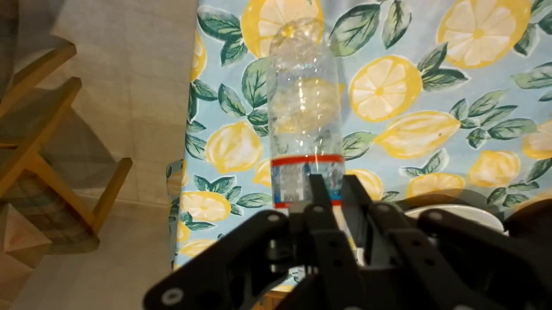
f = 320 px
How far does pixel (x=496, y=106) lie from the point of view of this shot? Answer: 34.4 cm
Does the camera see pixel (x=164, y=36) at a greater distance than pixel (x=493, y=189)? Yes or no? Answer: yes
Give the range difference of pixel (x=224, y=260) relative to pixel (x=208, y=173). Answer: -32.3 cm
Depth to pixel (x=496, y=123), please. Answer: 36.0 cm
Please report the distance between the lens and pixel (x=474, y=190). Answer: 44.2 cm
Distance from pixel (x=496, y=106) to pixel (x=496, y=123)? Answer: 2.6 cm
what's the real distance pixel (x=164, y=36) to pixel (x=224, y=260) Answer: 112.7 cm
